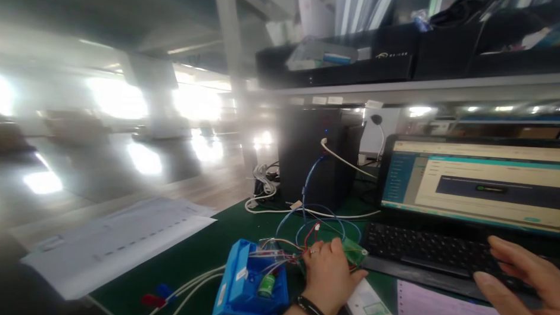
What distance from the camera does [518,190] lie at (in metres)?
0.314

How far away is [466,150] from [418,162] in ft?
0.298

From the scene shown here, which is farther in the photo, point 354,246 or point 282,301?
point 354,246

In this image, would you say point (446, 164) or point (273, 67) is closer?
point (446, 164)

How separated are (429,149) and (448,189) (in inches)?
5.29

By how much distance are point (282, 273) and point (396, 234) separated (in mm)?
293

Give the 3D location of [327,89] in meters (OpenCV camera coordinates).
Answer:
(0.113, -0.205, 0.448)

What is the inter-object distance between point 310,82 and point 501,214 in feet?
1.872

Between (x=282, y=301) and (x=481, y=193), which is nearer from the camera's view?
(x=282, y=301)

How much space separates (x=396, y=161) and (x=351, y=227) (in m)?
0.260

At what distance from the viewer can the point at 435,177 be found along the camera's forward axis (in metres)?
0.385

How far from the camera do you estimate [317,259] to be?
0.943 feet

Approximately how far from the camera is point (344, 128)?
0.480m

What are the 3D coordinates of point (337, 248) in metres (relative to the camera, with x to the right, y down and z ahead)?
(0.103, 0.216, 0.305)

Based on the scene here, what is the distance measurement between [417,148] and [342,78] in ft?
0.865

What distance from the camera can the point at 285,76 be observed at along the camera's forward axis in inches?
18.46

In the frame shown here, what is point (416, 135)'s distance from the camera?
39.2 centimetres

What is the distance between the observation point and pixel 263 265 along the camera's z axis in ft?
1.090

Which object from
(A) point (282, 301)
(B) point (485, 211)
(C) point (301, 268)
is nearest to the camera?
(A) point (282, 301)

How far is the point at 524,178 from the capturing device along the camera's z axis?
30.4cm

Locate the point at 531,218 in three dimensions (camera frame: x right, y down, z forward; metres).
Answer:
(0.527, 0.167, 0.306)

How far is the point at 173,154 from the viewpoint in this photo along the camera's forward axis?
826.3cm

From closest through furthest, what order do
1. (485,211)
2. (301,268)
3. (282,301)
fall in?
(282,301) < (301,268) < (485,211)
